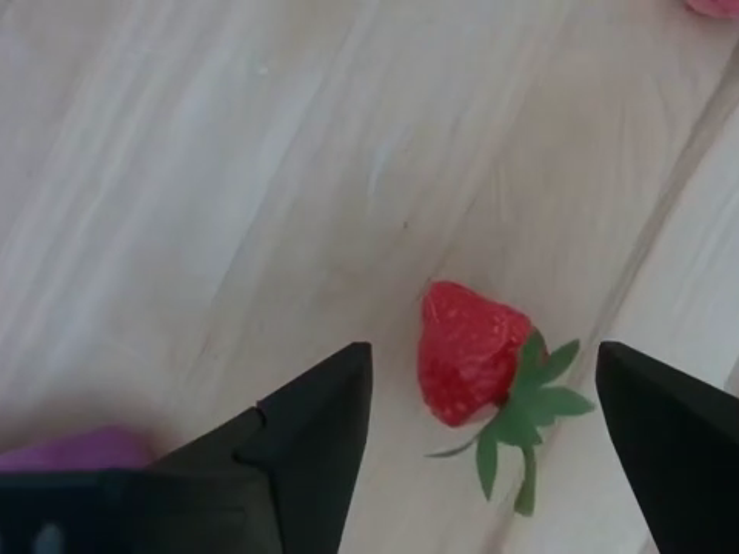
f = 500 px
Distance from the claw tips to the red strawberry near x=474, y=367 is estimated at 0.006 meters.
